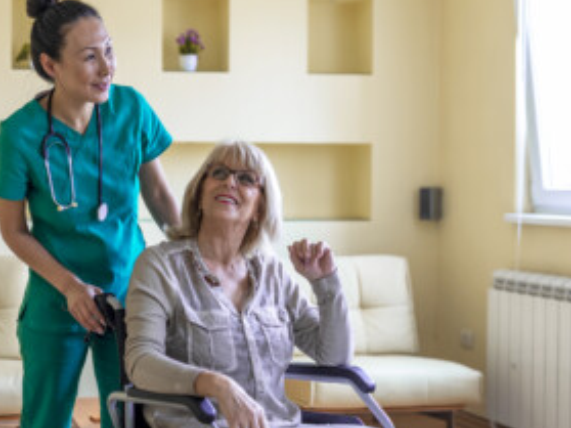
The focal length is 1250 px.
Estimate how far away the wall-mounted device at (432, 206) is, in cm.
594.9
